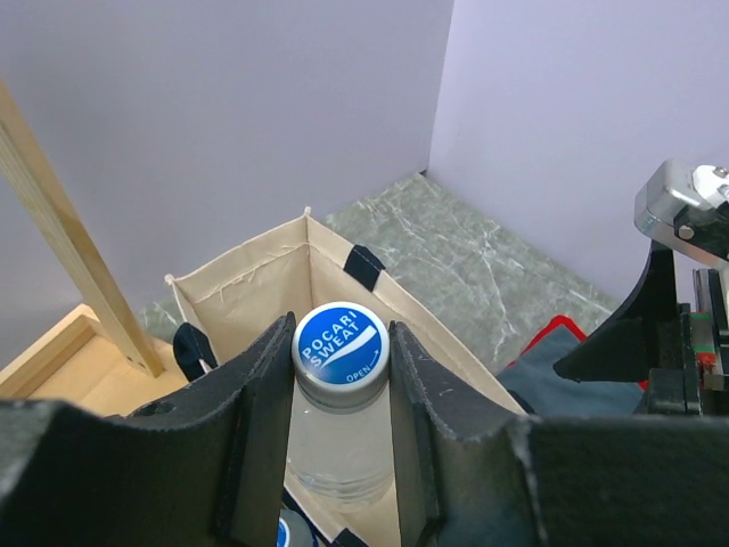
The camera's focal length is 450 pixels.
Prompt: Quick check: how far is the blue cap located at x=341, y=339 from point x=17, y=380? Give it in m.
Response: ~0.586m.

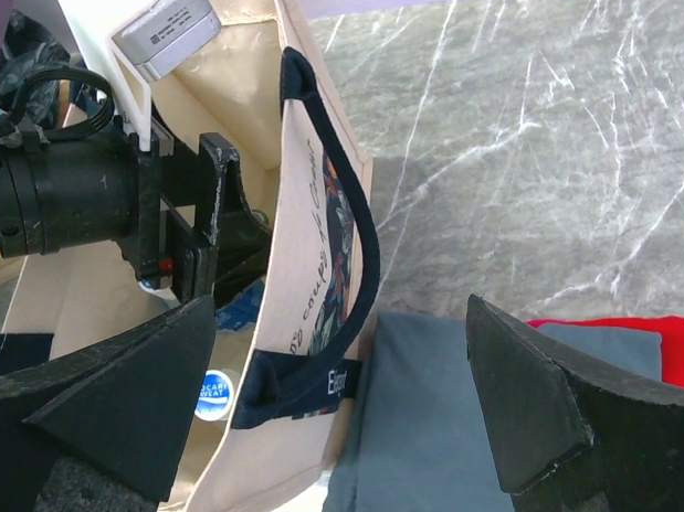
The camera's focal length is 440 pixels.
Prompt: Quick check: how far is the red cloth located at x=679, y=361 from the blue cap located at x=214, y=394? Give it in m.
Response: ~0.355m.

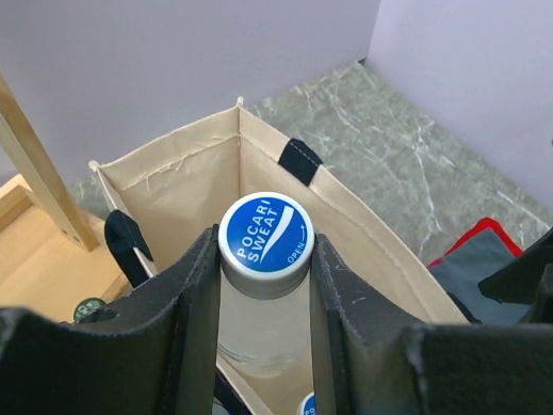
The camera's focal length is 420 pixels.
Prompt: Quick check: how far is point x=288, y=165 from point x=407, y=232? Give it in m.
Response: ~0.326m.

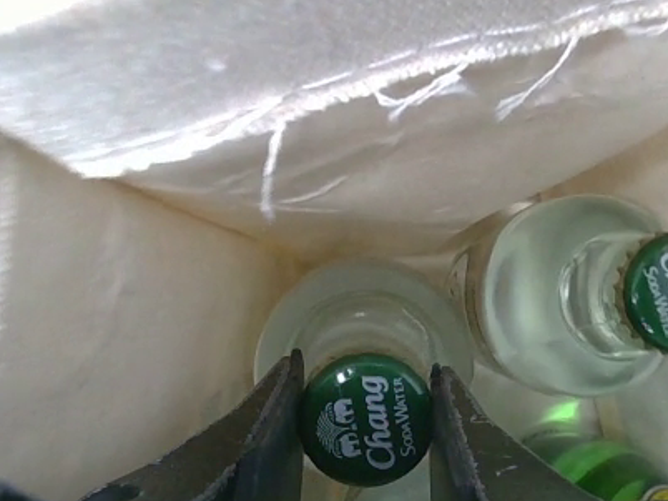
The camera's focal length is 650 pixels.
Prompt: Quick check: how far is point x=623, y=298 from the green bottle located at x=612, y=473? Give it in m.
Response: ~0.107m.

